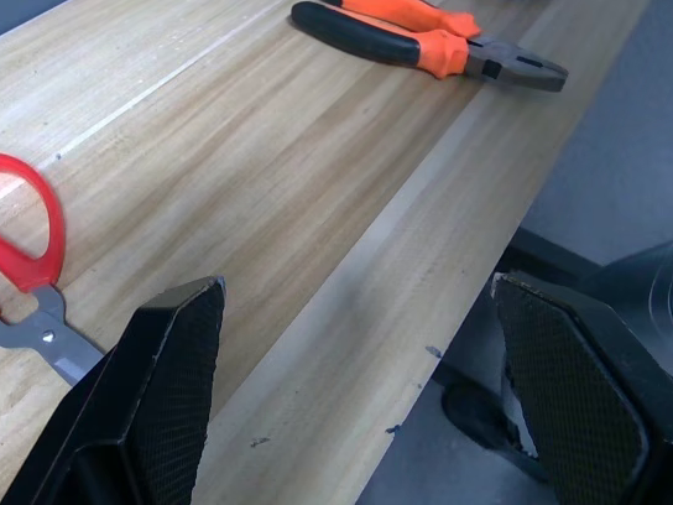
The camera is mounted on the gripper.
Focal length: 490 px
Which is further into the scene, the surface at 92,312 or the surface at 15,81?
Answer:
The surface at 15,81
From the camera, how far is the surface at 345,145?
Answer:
About 24.3cm
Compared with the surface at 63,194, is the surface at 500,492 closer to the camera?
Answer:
No
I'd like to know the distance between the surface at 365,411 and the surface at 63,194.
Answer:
About 16.3cm
